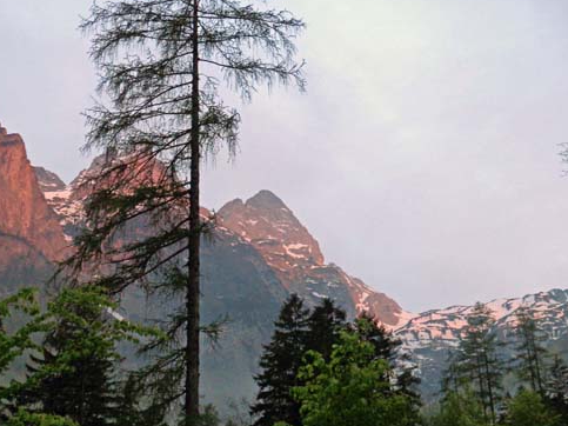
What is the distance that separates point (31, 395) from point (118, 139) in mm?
16106

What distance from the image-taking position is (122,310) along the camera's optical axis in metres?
9.91

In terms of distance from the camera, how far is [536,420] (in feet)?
78.9

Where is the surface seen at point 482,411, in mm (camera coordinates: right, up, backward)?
(13414, -13416, -36371)

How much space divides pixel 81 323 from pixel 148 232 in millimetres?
6042

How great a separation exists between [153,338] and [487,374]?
37691 millimetres

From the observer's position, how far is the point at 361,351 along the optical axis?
9477mm

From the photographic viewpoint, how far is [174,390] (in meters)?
10.1

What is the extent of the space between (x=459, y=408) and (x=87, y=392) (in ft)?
59.8

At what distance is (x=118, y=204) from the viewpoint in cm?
1047

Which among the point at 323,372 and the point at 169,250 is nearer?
the point at 323,372

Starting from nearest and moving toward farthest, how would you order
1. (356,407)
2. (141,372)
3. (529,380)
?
(356,407)
(141,372)
(529,380)

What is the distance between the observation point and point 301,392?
29.5 feet

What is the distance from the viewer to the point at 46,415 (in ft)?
18.5

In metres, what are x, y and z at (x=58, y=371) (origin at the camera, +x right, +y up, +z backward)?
(-2.56, -1.79, -5.96)

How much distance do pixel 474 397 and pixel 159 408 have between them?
29243 mm

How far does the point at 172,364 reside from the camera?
10189 millimetres

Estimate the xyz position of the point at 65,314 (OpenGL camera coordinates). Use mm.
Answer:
(-2524, -1174, -6103)

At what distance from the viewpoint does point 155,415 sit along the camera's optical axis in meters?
9.72

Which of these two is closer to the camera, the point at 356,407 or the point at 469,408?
the point at 356,407

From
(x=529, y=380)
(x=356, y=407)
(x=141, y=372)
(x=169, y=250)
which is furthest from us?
(x=529, y=380)

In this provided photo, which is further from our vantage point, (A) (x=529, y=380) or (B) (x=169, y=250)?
(A) (x=529, y=380)

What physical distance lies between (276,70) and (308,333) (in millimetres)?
18101
